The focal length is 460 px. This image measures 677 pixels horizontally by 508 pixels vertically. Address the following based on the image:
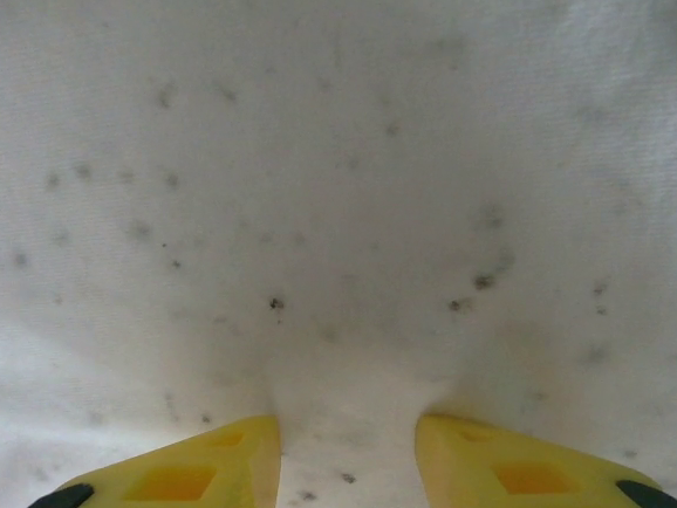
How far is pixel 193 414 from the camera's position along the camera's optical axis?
9.1 centimetres

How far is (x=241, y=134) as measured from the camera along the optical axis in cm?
6.6

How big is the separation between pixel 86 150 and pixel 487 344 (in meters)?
0.07

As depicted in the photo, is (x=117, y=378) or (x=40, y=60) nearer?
(x=40, y=60)

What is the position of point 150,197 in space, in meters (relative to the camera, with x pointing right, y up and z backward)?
(-0.029, 0.009, -0.072)

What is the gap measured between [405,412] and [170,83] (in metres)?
0.07

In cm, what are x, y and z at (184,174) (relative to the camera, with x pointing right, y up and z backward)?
(-2.3, 1.2, -7.0)

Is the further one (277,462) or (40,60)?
(277,462)

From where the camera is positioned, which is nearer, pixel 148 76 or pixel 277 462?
pixel 148 76

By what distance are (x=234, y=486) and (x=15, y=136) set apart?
0.205 feet

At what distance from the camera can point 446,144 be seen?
62mm

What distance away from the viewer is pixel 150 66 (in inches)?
2.50

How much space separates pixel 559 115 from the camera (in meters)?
0.06

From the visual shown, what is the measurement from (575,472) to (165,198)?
0.07 metres

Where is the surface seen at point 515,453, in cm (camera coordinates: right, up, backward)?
(2.8, -3.2, -7.1)

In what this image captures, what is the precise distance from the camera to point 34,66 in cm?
6.6

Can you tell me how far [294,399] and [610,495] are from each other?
2.07 inches

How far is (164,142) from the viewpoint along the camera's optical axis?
68mm

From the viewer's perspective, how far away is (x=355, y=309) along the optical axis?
0.08 meters

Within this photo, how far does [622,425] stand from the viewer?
7.9 centimetres

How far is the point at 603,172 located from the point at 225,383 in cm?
7.2
